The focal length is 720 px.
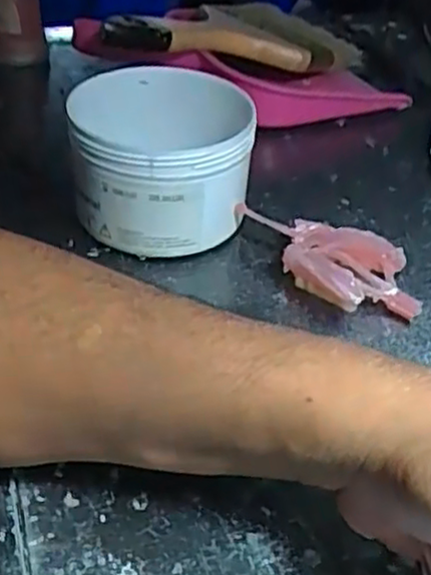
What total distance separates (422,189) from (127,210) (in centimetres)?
19.1

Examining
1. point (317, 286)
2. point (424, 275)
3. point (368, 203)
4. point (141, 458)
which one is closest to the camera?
point (141, 458)

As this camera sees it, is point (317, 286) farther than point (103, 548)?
Yes

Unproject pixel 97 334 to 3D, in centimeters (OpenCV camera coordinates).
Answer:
(-3.6, 1.4, 22.0)

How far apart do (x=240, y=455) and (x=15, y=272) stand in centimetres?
9.4

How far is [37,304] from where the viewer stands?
0.750ft

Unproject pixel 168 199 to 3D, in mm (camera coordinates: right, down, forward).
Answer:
(-22, -40, 343)

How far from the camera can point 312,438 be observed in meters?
0.202

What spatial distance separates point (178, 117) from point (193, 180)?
9.5 centimetres

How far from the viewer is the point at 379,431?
0.192 metres

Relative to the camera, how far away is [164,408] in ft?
0.692

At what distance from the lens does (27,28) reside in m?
0.524

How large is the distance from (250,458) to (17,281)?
0.094 m

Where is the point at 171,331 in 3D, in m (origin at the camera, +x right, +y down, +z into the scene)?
(-0.013, 0.013, 0.215)

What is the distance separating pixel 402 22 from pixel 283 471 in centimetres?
52.4

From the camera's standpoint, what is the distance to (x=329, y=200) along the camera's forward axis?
1.394 feet

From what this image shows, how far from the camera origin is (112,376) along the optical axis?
215 mm

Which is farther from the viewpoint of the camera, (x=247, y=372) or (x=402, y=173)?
(x=402, y=173)

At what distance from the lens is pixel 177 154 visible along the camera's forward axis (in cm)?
32.6

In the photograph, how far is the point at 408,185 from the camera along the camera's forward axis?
17.43 inches

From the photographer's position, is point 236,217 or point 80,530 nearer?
point 80,530

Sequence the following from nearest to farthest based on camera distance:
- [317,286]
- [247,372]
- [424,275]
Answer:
1. [247,372]
2. [317,286]
3. [424,275]

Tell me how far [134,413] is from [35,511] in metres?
0.067
